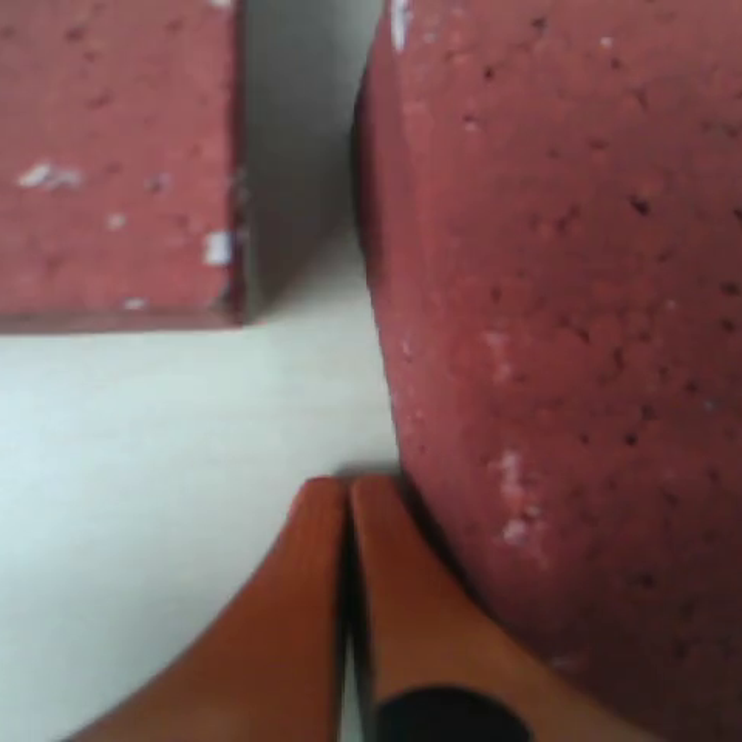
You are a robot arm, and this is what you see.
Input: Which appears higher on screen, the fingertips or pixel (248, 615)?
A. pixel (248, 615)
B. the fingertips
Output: B
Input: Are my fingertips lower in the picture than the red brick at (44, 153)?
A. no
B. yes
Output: B
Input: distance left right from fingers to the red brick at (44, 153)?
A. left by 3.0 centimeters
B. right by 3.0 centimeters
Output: A
